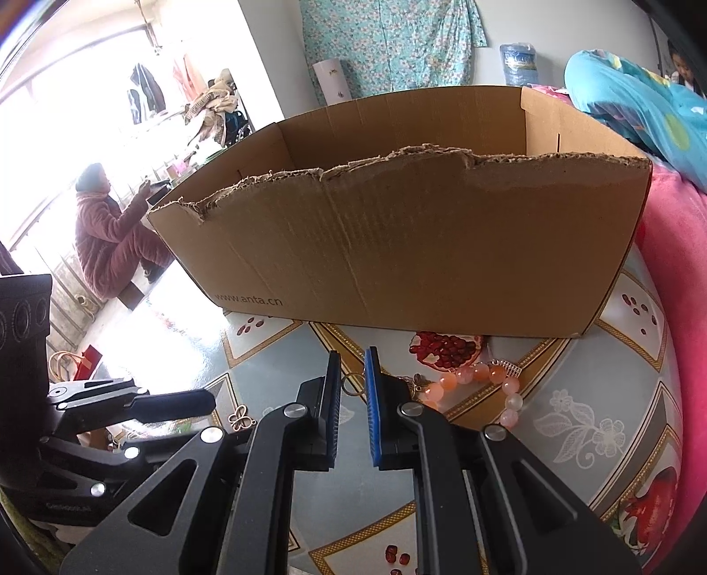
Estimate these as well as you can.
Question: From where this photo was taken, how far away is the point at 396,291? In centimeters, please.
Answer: 14.1 centimeters

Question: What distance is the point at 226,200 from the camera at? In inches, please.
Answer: 4.8 inches

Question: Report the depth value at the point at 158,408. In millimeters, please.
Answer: 122 millimeters

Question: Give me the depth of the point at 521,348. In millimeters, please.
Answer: 135 millimeters

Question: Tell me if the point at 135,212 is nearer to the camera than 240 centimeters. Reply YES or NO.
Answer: YES

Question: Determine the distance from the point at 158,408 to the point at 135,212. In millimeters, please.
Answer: 1368 millimeters

